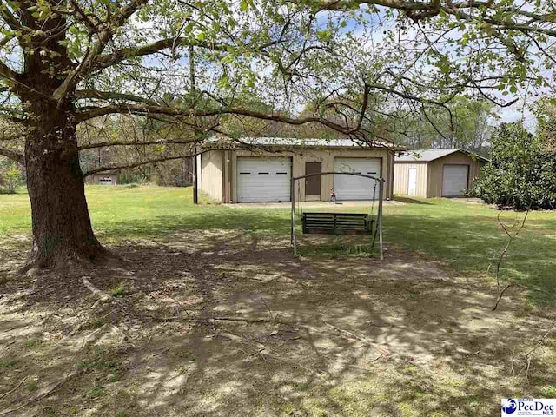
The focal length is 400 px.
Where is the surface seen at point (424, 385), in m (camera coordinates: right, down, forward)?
(1.15, 1.39, 3.17)

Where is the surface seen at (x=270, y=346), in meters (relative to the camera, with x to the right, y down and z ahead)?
(-0.07, 1.31, 3.86)

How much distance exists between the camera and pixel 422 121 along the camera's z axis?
6.46 m

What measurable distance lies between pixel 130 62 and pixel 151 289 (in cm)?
320

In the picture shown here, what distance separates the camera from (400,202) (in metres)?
18.5

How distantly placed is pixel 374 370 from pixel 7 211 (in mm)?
15408

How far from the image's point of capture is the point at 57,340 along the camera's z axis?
13.0 feet

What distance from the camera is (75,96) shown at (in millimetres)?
5336

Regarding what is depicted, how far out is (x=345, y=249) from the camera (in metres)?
8.25

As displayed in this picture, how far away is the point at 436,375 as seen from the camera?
332 centimetres

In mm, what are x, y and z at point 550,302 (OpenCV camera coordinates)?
(3429, 1187, 5090)

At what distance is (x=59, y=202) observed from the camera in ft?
20.1

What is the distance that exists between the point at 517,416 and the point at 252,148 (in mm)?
5561

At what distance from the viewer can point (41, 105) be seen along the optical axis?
5.80 metres

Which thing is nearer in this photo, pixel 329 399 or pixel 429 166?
pixel 329 399

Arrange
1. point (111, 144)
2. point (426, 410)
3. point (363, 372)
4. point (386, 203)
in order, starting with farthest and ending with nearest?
1. point (386, 203)
2. point (111, 144)
3. point (363, 372)
4. point (426, 410)

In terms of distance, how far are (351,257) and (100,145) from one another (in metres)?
4.66

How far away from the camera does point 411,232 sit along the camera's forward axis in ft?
34.7

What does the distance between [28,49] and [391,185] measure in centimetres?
1675

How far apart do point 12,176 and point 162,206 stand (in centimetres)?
1057

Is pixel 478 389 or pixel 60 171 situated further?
pixel 60 171

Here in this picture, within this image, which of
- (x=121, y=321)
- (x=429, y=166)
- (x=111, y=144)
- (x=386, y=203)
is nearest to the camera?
(x=121, y=321)

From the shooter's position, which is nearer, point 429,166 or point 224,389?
point 224,389
